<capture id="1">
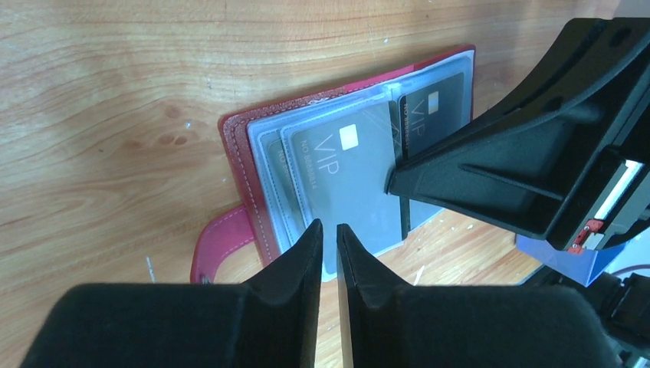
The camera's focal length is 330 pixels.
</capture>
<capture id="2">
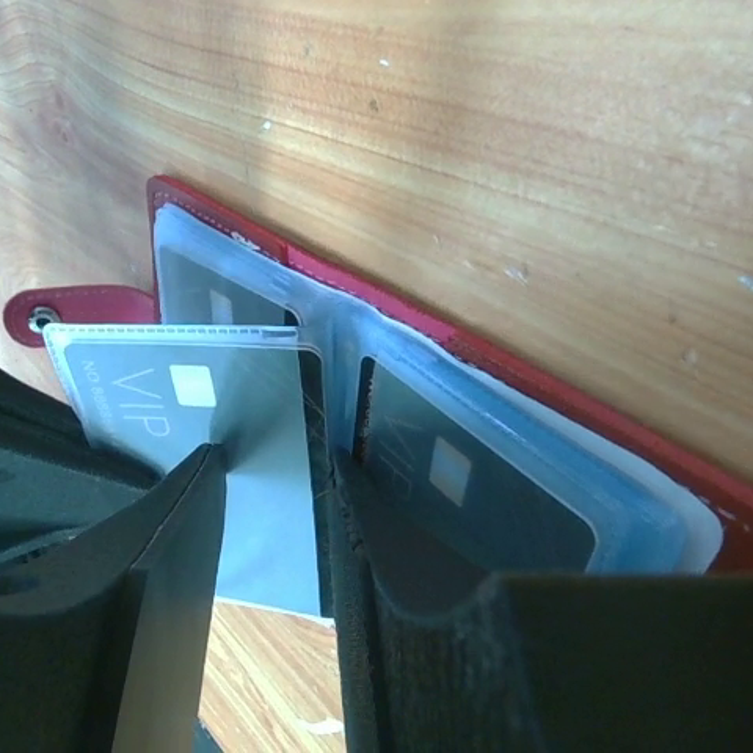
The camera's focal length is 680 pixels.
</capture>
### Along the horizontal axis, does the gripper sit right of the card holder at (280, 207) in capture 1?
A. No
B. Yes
B

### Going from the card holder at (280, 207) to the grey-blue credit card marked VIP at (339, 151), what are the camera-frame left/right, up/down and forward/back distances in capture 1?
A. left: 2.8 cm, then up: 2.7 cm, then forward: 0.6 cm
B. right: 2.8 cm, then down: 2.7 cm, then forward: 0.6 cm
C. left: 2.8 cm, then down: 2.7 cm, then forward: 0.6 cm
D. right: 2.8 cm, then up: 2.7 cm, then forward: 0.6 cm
D

